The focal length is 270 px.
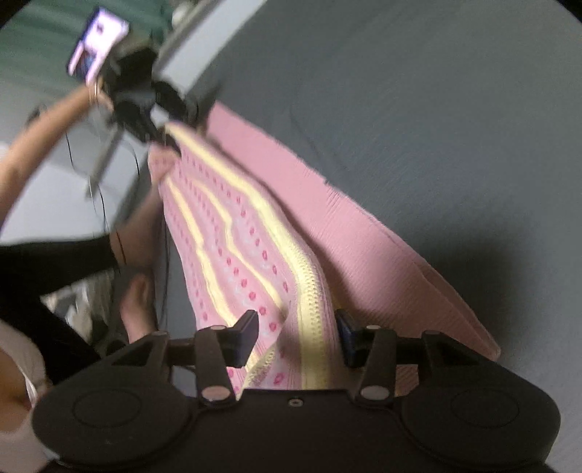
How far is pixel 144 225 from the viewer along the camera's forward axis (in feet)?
1.462

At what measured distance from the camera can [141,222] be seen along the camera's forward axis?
0.445 meters

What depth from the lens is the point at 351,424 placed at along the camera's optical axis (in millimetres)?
49

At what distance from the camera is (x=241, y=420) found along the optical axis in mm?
51

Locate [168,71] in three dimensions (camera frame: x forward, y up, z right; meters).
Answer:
(0.595, 0.530, -0.371)

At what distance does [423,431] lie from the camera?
0.043 metres

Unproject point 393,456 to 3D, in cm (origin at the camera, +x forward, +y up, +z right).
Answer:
(3.9, -3.9, 1.9)

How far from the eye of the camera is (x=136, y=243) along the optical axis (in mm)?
438

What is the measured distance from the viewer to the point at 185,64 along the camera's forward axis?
0.601 m

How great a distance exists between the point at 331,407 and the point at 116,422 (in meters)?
0.049

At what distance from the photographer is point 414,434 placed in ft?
0.141

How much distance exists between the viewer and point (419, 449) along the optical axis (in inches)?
1.56

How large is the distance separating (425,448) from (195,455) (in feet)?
0.146

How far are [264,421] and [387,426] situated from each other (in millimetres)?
27

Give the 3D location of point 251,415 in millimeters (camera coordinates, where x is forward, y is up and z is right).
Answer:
(52, -36, -10)

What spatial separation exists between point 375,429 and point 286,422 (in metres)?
0.019
